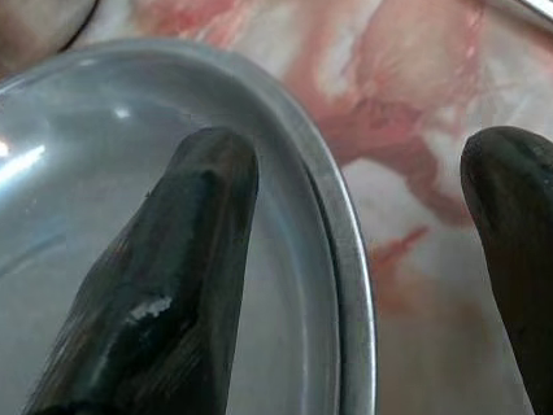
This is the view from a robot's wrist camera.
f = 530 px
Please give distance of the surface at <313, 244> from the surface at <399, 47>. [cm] Roughly 7.0 centimetres.
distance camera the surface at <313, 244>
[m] Somewhere near 0.109 metres.
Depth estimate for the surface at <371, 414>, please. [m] The camera is 0.079 metres from the surface at <371, 414>.
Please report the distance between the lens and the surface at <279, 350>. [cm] It's 10.9 centimetres away.
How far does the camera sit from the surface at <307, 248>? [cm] Estimated at 11.2 centimetres.
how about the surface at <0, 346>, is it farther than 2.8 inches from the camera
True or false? true
